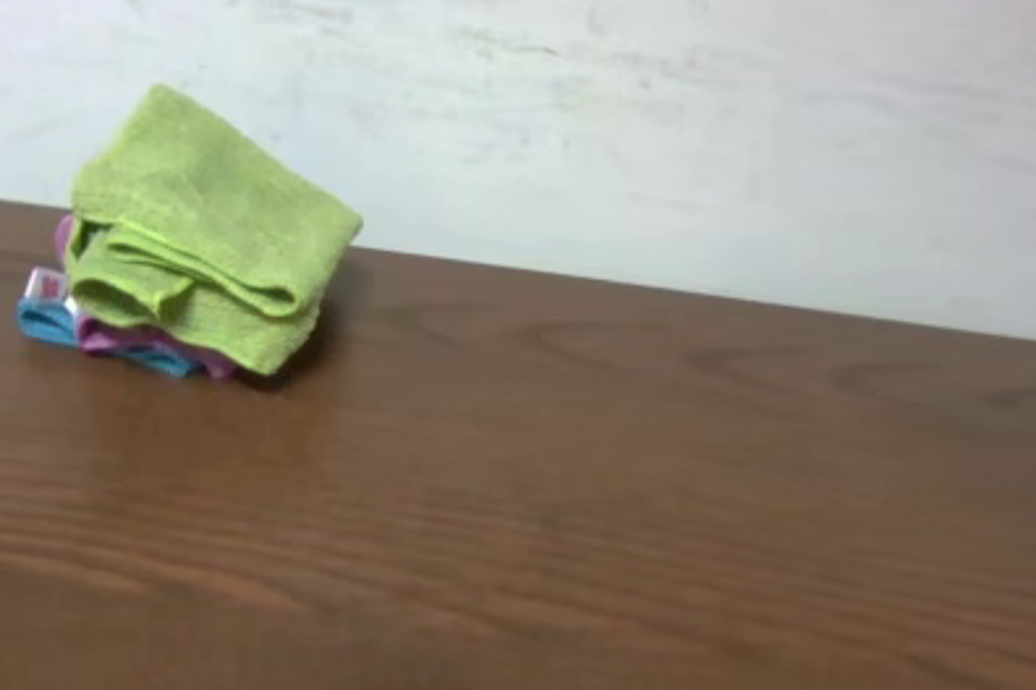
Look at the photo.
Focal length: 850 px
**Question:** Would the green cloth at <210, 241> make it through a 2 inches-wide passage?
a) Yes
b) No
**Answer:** b)

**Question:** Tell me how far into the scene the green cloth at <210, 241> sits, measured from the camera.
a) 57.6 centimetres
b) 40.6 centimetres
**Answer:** b)

